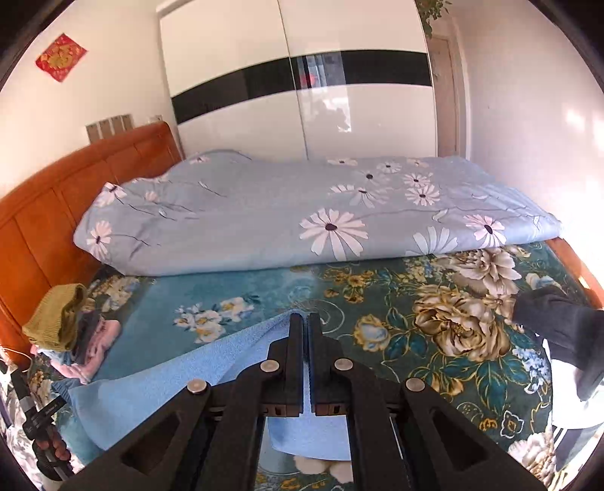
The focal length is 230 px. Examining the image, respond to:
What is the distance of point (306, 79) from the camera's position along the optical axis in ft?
3.533

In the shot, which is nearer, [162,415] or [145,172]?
[162,415]

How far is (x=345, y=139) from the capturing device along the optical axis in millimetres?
864

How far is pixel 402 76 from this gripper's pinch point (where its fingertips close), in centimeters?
155.4

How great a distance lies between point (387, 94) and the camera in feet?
3.224

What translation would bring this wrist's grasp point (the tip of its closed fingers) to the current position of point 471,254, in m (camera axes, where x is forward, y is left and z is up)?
(0.222, -0.321, 0.047)

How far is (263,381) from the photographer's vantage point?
72mm

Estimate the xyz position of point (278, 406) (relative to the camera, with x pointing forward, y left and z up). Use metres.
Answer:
(0.067, 0.008, -0.050)

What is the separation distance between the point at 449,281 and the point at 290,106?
119.7 cm

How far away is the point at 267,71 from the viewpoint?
1082mm

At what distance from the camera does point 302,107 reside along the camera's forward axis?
108.3cm

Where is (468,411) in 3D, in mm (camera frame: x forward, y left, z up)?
(182, -208, -188)

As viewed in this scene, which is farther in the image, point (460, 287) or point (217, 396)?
point (460, 287)

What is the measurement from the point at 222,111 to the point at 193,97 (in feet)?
1.190

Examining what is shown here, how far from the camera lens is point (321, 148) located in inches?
33.30

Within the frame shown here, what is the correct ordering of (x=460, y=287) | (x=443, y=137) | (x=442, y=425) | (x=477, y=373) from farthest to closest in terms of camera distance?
1. (x=443, y=137)
2. (x=460, y=287)
3. (x=477, y=373)
4. (x=442, y=425)

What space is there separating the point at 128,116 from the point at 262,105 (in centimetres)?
89.6

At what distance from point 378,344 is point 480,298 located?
0.192 m

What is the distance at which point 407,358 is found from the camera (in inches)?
10.23

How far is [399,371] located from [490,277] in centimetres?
24.0

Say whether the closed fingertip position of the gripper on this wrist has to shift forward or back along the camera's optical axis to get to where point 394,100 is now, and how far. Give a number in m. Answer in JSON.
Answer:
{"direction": "forward", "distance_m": 0.865}

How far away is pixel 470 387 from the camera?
0.204 metres

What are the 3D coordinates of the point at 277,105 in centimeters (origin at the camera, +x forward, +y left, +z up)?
(107.4, 12.8, 85.0)

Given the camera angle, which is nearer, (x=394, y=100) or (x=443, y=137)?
(x=443, y=137)

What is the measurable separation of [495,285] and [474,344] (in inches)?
4.99

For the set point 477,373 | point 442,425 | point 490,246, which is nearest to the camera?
point 442,425

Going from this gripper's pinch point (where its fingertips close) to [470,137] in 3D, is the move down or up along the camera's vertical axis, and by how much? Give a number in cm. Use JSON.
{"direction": "up", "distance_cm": 55.7}
